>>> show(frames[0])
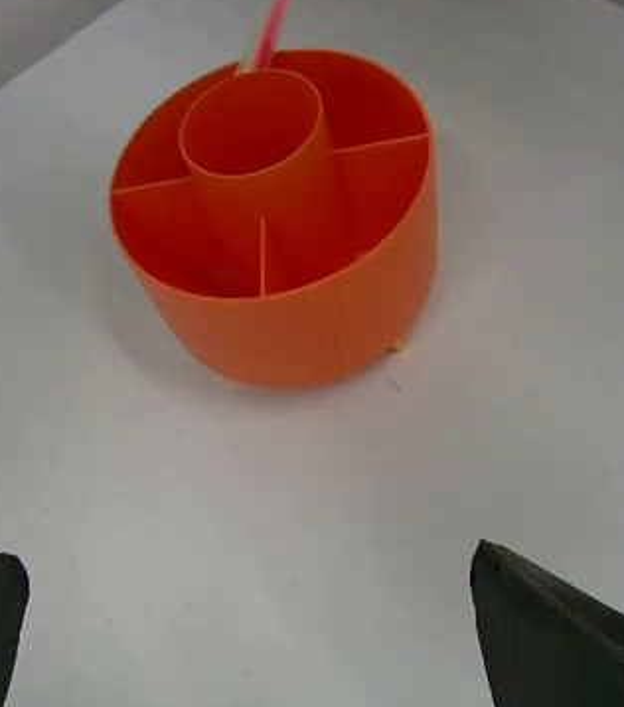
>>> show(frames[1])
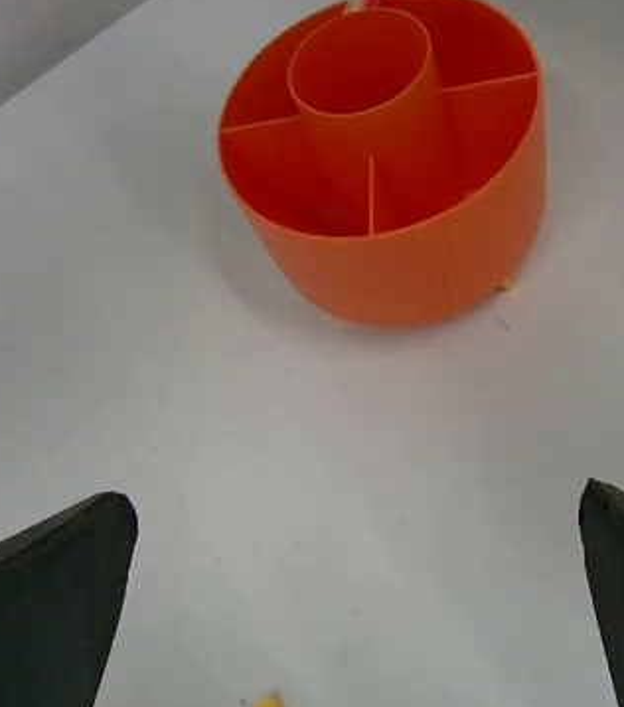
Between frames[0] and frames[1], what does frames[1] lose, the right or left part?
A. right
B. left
A
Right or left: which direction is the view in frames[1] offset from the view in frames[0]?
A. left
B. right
A
